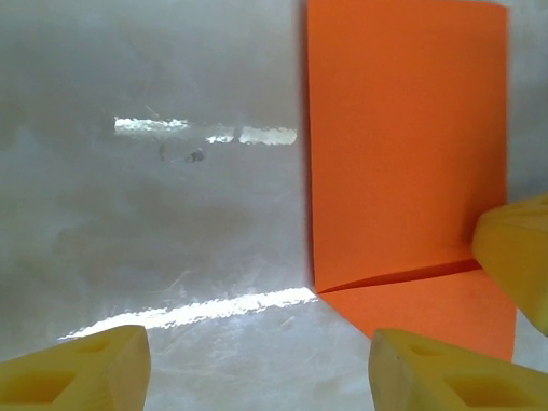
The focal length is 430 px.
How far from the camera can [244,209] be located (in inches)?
5.23

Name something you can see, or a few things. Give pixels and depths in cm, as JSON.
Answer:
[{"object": "paper", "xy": [405, 134], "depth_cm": 15.7}]

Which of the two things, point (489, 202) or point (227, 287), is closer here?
point (227, 287)

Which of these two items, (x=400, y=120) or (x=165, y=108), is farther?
(x=400, y=120)

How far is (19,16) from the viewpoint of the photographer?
97mm

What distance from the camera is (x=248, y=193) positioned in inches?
5.22

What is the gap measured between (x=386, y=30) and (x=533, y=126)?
9.2cm

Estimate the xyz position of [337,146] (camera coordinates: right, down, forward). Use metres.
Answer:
(0.021, -0.020, 0.144)

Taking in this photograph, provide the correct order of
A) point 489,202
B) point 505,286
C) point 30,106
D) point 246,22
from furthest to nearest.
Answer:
1. point 489,202
2. point 505,286
3. point 246,22
4. point 30,106

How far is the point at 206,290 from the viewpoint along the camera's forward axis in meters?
0.132

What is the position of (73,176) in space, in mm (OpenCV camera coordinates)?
(-52, -8, 109)

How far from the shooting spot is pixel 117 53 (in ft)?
0.354

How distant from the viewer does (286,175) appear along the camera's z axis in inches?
5.41

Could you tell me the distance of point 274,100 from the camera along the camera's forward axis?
13.1cm

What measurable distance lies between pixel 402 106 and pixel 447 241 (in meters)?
0.059

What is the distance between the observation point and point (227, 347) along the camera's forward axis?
0.457 feet

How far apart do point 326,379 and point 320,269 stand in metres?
0.044

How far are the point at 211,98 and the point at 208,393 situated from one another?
3.69 inches
